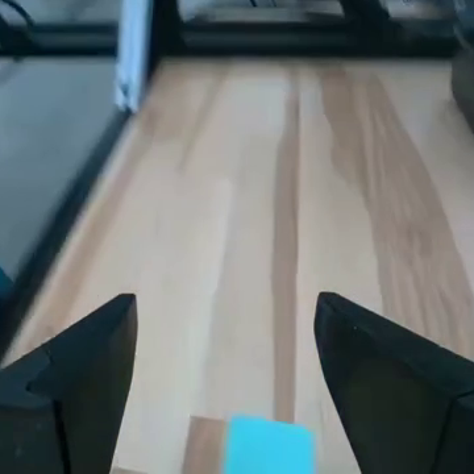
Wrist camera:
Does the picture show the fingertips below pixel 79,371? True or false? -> False.
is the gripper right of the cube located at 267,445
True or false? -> False.
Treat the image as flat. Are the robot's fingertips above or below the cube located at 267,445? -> In the image, the robot's fingertips are above the cube located at 267,445.
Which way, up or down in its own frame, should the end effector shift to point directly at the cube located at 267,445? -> Move down.
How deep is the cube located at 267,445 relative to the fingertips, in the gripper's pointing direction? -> 0.011 m more.
